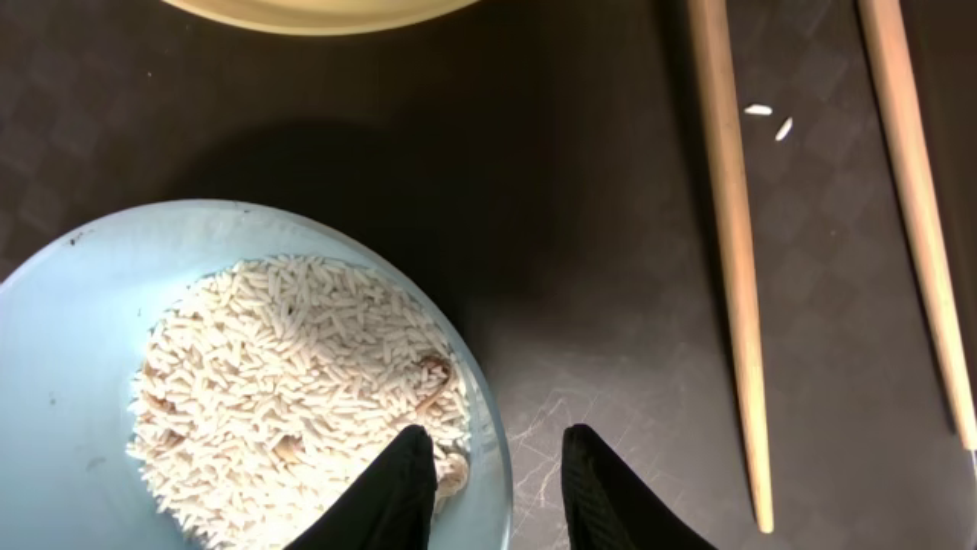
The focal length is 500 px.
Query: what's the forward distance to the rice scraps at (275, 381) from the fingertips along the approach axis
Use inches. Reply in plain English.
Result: In the gripper's forward direction, the gap from the tips to the rice scraps at (275, 381) measures 1.5 inches.
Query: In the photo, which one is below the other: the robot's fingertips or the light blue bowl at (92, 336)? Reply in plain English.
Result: The robot's fingertips appear below the light blue bowl at (92, 336) in the photo.
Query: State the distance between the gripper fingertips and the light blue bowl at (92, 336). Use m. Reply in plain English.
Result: Measured from the fingertips, the light blue bowl at (92, 336) is 0.102 meters away.
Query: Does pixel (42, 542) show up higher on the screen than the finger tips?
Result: No.
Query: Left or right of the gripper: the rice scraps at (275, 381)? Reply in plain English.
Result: The rice scraps at (275, 381) lies to the gripper's left.
